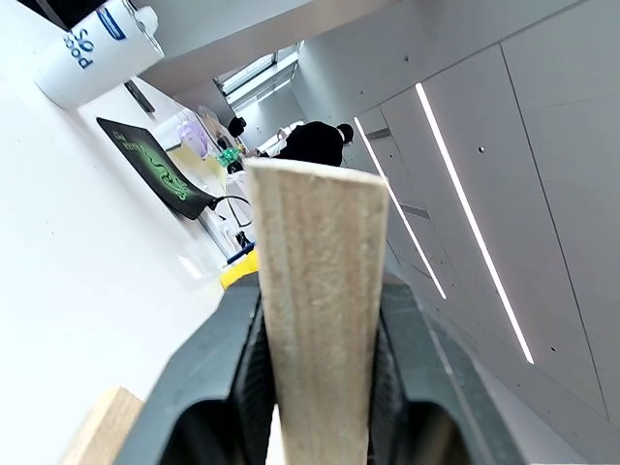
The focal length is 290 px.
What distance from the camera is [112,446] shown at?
193 mm

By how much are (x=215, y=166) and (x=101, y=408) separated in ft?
3.50

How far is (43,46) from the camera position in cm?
47.6

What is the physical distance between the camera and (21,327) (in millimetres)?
202

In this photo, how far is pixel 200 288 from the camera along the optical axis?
0.50 metres

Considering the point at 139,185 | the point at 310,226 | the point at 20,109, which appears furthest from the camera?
the point at 139,185

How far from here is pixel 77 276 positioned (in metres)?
0.28

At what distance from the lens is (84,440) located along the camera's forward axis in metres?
0.18

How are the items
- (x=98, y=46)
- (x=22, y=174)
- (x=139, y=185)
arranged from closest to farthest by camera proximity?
1. (x=22, y=174)
2. (x=98, y=46)
3. (x=139, y=185)

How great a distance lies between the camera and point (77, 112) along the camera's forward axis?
0.46 m

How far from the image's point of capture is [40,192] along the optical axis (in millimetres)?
293

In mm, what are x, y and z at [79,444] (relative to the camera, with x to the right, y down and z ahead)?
(-148, 119, 181)

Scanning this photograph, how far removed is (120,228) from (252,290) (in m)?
0.40

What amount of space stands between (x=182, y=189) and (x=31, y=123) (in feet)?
1.19

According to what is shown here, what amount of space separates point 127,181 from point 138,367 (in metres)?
0.34

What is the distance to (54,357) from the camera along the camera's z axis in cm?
21.2

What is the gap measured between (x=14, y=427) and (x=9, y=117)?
1.071 feet

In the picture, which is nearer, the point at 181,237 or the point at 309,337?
the point at 309,337

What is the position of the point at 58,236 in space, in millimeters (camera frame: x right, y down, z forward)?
(-248, -17, 282)

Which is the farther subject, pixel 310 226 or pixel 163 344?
pixel 163 344

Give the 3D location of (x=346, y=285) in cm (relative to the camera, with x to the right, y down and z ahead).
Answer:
(0.6, 0.6, 5.9)

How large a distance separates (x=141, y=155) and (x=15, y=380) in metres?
0.55

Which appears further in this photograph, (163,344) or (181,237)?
(181,237)
